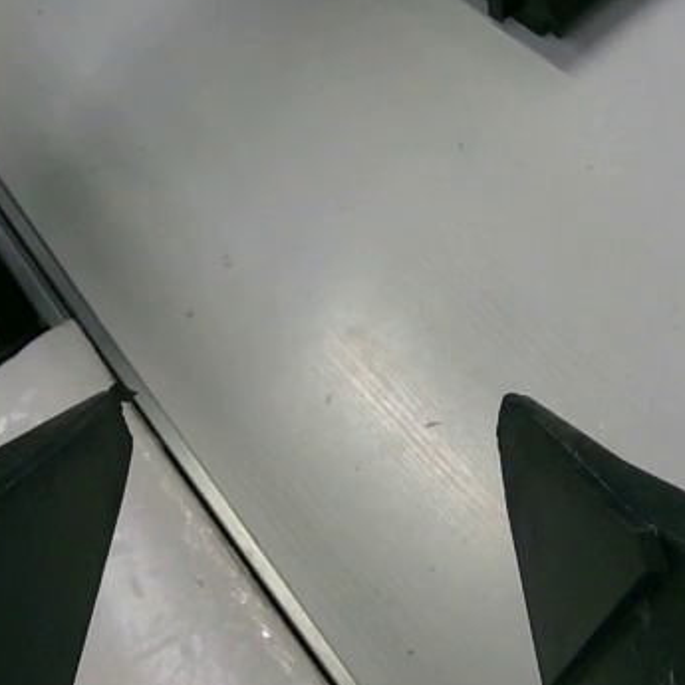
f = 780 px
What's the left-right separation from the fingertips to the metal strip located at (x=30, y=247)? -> left 203mm
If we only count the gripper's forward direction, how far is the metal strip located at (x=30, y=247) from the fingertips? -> 284mm
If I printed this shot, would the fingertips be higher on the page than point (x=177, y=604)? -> yes
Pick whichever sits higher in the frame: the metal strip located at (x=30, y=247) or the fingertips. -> the metal strip located at (x=30, y=247)
